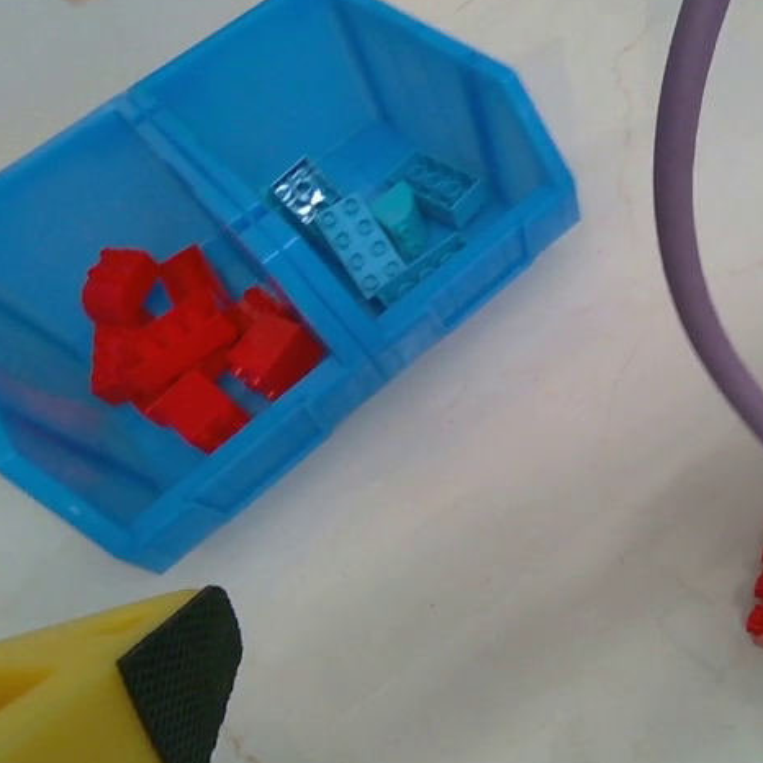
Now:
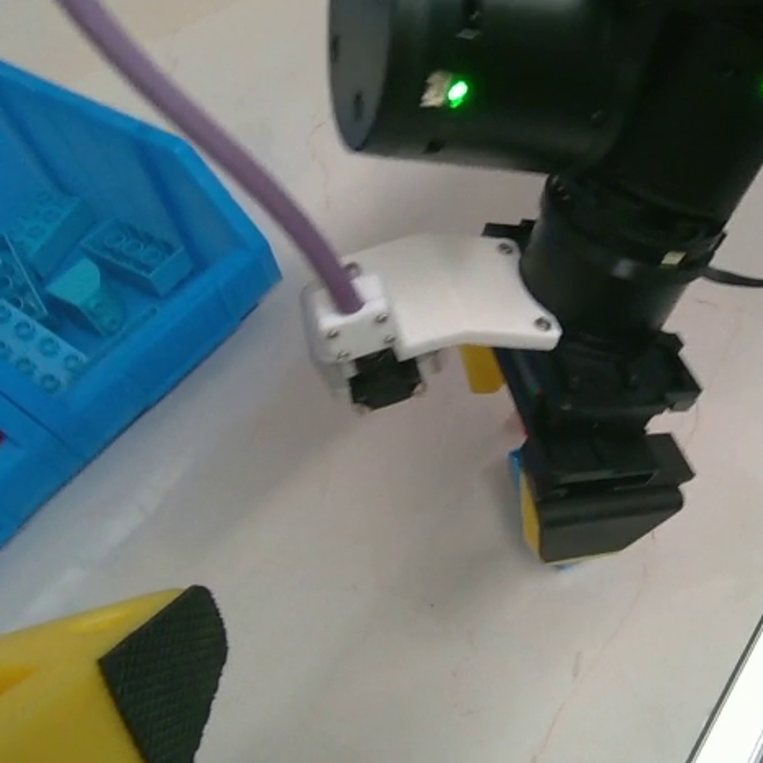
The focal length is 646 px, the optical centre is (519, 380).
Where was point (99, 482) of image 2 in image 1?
[395, 402]
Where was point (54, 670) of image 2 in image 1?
on the gripper
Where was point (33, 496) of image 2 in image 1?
[346, 409]
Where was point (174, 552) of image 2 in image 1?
[455, 483]
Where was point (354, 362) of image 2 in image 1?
moved
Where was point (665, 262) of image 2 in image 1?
moved
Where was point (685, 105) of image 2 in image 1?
moved
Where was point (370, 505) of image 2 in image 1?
[648, 476]
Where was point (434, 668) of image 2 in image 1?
[701, 667]
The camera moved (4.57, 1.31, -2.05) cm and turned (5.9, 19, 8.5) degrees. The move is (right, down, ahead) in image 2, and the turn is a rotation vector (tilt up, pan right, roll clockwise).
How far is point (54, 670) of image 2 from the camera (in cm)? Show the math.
Same point in image 1: it moves with the camera, so can't triangulate
Depth: about 6.8 cm
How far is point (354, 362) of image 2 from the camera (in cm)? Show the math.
Same point in image 1: it moved, so can't triangulate
Depth: about 19.4 cm
